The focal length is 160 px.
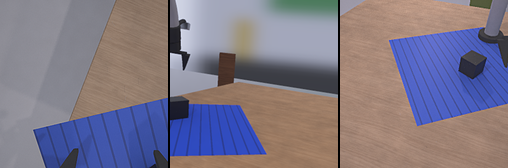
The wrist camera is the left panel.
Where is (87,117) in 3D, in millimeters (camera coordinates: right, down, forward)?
(7, 57, 266)

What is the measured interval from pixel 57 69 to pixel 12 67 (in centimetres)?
28.4

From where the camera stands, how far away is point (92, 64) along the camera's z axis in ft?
0.83

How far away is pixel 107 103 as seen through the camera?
0.26 m

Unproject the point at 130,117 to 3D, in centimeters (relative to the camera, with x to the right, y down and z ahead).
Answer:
(7.7, 5.6, 24.9)

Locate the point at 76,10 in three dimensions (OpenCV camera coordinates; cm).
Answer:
(-3.7, -41.4, 89.4)

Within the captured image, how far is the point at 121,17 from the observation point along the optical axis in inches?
9.18

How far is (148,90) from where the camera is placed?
0.24m

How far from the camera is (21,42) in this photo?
995 millimetres

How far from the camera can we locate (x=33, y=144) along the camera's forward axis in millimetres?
1069

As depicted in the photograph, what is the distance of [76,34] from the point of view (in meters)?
0.91

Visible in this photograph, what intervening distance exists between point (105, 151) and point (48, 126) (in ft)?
0.36

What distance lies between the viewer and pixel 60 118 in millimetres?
1001

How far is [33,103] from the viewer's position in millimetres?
1029
